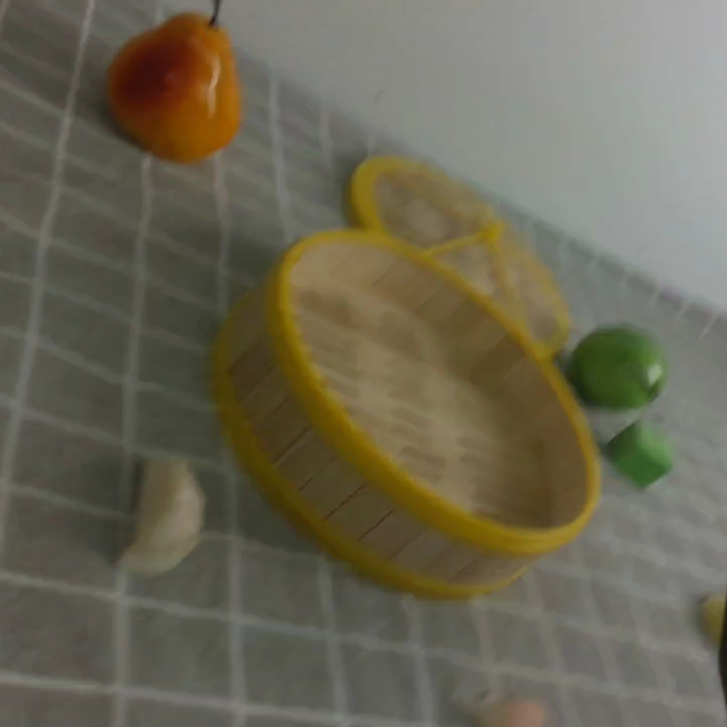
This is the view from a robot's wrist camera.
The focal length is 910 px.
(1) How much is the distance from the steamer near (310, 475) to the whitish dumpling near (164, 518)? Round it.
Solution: roughly 3 inches
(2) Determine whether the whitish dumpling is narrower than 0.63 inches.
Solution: no
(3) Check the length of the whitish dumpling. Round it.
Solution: roughly 2 inches
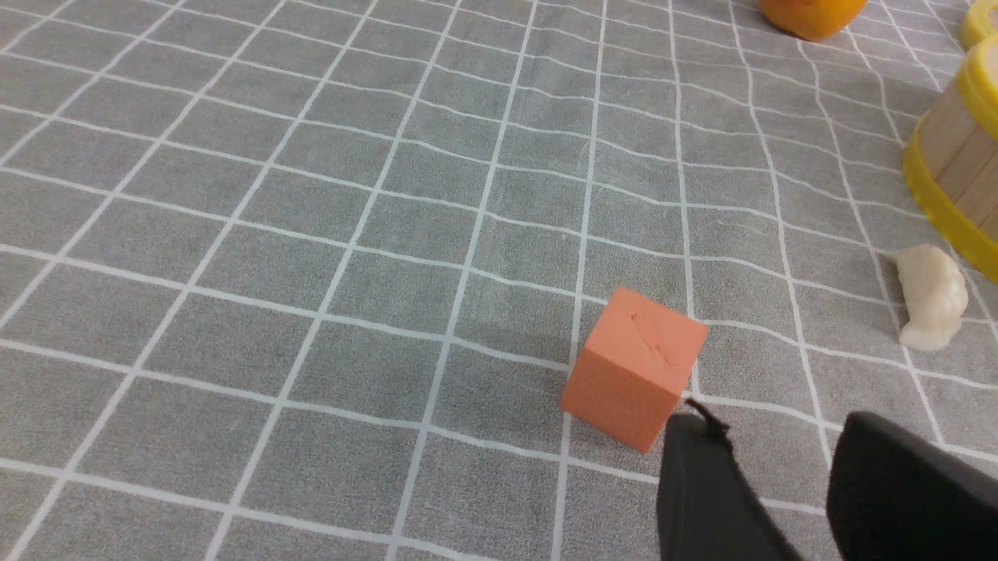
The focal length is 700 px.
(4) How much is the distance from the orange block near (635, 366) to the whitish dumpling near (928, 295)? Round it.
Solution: roughly 7 inches
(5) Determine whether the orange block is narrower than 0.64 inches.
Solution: no
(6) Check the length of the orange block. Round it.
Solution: roughly 2 inches
